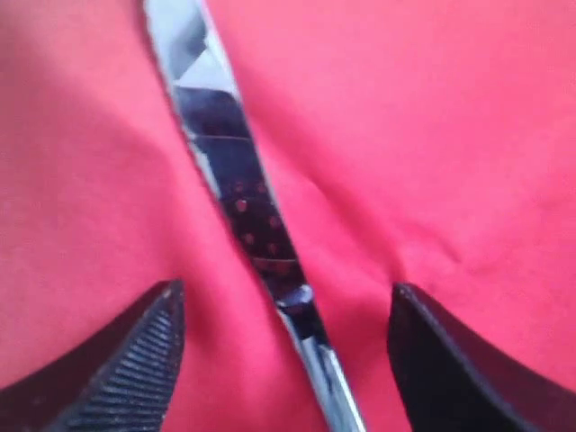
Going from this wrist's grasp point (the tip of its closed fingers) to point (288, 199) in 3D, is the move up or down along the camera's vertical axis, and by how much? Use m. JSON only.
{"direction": "up", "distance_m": 0.031}

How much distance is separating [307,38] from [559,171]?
79 mm

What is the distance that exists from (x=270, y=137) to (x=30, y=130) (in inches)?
2.30

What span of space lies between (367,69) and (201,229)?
5.9cm

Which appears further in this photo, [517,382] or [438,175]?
[438,175]

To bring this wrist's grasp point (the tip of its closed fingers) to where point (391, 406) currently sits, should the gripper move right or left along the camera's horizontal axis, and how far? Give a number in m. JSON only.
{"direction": "right", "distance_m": 0.028}

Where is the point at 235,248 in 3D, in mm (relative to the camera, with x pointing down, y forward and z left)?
(14, 118, 14)

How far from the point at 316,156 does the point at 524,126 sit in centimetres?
5.7

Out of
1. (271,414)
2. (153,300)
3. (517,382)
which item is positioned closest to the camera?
(517,382)

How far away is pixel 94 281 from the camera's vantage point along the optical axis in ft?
0.380

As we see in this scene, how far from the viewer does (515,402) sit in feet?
0.218

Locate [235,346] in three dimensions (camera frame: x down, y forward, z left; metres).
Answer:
(0.041, 0.121, 0.014)

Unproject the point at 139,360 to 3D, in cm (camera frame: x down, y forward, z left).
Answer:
(3.2, 8.7, 2.8)

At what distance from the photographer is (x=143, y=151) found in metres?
0.112

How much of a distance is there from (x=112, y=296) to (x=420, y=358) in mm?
78

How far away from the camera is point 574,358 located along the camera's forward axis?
0.133 metres

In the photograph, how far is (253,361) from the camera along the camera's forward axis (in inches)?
4.82

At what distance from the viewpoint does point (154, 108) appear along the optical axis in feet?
0.363

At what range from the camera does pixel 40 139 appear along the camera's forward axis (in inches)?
4.30

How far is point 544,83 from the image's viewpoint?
120mm

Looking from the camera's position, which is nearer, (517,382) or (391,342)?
(517,382)

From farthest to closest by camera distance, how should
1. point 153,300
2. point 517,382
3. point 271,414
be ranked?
point 271,414
point 153,300
point 517,382

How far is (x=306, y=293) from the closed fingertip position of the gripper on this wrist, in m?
0.007

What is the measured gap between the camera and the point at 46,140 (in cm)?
10.9

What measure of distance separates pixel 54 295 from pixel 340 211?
0.254 ft

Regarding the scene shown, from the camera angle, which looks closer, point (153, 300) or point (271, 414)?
point (153, 300)

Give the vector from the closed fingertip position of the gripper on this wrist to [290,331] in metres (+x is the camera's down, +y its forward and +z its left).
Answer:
(0.005, 0.003, 0.001)
